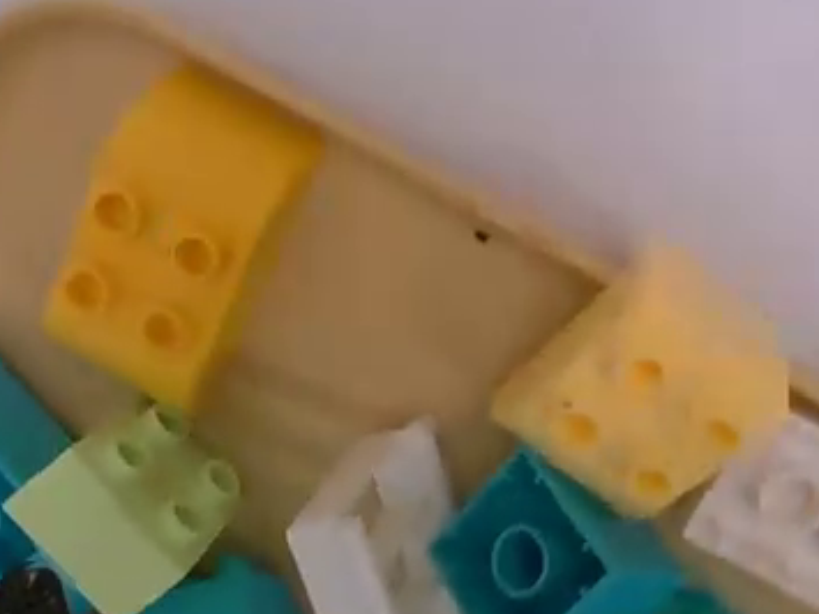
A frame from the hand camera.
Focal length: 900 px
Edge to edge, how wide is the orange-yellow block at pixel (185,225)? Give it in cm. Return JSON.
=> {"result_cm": 3.3}
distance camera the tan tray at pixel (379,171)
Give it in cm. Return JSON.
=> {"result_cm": 17.4}
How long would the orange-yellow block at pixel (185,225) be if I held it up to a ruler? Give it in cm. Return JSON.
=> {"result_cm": 5.8}
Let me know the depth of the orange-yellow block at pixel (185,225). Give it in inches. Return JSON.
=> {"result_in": 6.3}
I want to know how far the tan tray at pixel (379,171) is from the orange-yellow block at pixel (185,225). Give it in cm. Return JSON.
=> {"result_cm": 3.7}
